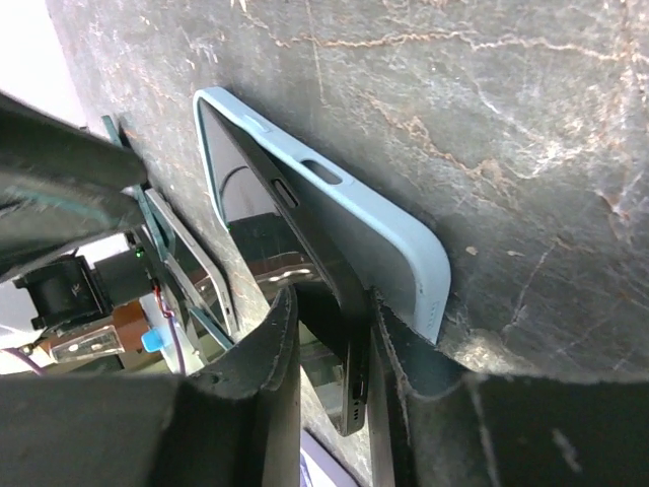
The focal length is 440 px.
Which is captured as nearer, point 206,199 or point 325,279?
point 325,279

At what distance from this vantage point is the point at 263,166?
0.508ft

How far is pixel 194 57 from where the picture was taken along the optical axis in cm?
21.7

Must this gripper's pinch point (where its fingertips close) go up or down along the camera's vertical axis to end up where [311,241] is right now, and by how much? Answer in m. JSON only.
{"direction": "up", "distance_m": 0.018}

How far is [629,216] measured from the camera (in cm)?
7.6

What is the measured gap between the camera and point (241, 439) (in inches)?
2.05

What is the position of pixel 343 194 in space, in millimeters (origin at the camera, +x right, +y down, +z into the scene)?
(6, -15, 131)

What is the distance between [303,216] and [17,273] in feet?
0.36

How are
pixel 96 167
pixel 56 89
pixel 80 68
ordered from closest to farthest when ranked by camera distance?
1. pixel 96 167
2. pixel 80 68
3. pixel 56 89

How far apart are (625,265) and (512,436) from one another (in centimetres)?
6.6

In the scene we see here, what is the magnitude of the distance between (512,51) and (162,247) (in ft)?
1.35

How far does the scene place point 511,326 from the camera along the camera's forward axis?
0.11 meters

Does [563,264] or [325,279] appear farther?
[325,279]

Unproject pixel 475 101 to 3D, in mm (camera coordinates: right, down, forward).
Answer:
(33, -31, 94)

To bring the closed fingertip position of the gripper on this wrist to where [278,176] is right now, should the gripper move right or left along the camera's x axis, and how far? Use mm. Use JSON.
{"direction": "left", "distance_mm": 20}

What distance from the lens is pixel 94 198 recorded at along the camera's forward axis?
6.28 inches

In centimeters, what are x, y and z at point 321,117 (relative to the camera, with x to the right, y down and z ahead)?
(-0.1, -4.2, 14.5)

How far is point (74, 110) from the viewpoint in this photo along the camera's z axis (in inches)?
28.06

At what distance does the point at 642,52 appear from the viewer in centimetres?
6.6

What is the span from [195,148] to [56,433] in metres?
0.26

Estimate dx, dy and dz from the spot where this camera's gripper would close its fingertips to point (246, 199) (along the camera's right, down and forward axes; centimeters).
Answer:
(-3.5, -3.5, 2.7)

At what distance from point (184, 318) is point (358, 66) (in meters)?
0.46

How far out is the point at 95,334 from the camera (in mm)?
953

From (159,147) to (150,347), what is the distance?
69.2 centimetres

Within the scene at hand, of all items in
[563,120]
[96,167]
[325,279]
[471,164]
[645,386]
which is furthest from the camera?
[96,167]

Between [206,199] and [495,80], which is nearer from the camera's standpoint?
[495,80]

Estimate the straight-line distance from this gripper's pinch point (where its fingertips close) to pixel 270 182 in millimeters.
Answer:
44
